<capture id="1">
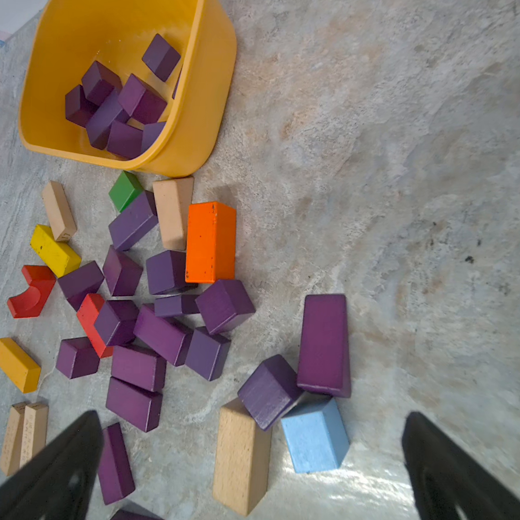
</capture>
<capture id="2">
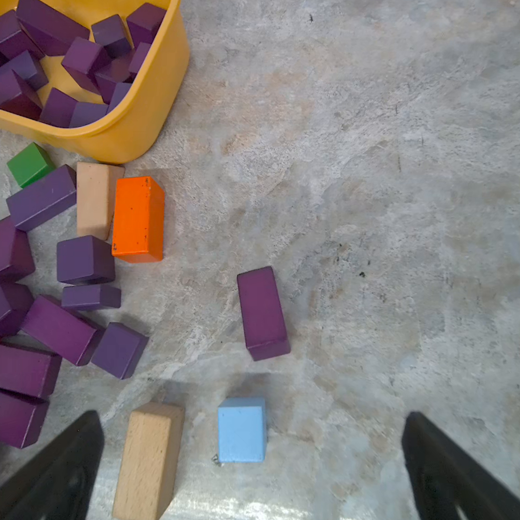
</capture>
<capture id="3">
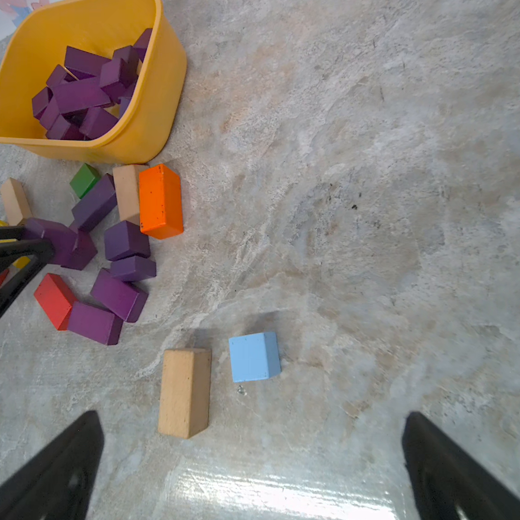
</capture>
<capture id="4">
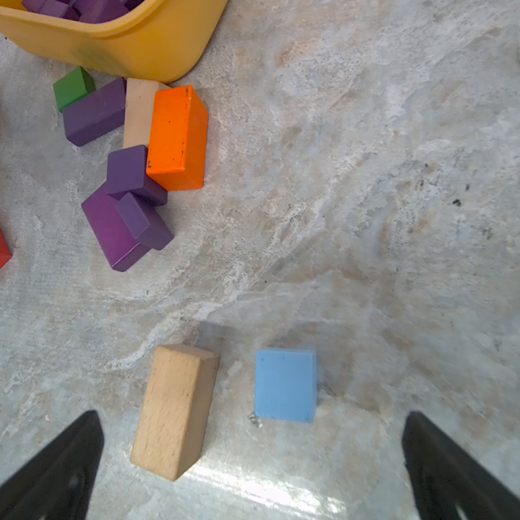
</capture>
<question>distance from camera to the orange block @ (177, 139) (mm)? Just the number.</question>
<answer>224</answer>
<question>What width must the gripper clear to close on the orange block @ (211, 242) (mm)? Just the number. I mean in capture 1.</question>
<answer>41</answer>
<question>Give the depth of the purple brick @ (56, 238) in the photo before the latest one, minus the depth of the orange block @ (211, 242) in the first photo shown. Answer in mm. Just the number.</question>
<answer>78</answer>
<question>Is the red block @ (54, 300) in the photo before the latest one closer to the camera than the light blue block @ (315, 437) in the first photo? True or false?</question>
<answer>False.</answer>
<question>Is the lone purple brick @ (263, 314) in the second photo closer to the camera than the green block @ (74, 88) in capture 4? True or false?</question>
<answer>True.</answer>
